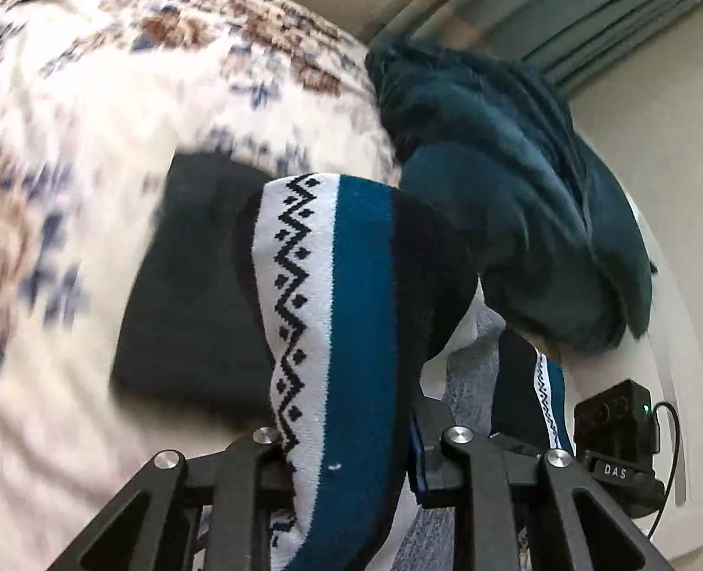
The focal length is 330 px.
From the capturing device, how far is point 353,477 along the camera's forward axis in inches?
2.70

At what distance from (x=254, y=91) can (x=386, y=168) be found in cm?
26.9

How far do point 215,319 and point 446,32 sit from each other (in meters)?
1.368

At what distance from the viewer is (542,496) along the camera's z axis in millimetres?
59

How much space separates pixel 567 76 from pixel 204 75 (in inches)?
59.83

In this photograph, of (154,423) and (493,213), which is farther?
(493,213)

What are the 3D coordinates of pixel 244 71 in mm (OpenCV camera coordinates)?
(-178, -347, 441)

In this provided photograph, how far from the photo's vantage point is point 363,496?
0.222 feet

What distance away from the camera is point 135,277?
0.738ft

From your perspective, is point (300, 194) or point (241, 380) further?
point (241, 380)

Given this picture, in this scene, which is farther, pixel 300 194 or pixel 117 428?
pixel 117 428

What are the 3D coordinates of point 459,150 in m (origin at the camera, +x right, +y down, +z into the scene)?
(0.184, -0.233, 0.519)

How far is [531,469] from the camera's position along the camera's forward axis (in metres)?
0.068

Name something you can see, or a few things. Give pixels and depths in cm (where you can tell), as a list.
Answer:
- patterned bedspread (33,242)
- plush dark teal blanket (508,200): 48.3 cm

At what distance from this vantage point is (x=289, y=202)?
3.37 inches

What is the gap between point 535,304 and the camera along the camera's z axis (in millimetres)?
609

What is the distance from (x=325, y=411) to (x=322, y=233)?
42 mm

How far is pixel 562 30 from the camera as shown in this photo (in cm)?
86.6
